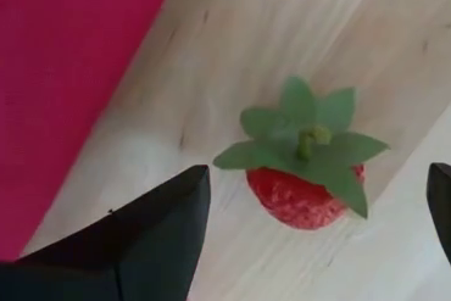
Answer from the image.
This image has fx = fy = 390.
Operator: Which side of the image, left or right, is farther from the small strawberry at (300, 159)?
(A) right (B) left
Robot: B
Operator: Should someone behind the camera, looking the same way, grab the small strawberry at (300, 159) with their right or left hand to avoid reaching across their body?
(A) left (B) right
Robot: B
